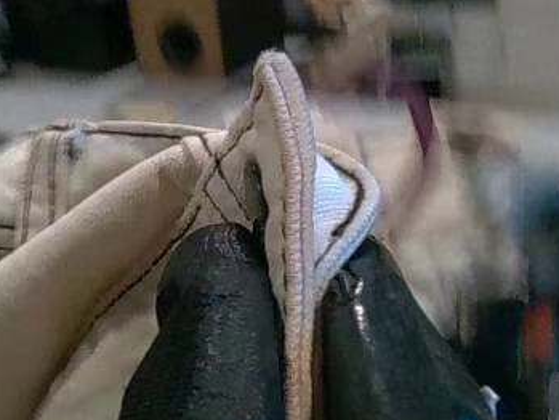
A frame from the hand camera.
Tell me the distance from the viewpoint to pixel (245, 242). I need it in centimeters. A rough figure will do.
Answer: 8
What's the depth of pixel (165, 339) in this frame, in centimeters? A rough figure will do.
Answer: 7
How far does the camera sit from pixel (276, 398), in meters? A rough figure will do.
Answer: 0.06
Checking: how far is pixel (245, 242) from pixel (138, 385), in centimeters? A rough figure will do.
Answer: 2
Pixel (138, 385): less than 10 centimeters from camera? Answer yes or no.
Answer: Yes.
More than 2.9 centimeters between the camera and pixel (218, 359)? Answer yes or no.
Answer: Yes.
